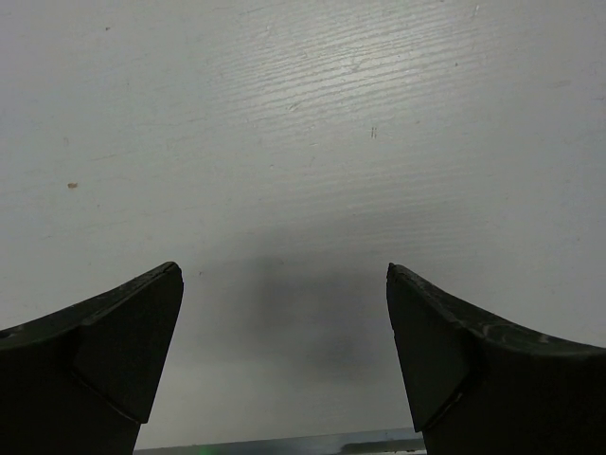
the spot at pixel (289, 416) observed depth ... 266 mm
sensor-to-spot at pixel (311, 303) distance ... 245 mm
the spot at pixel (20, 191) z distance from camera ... 252 mm
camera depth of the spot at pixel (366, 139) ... 219 mm
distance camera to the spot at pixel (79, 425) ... 81 mm
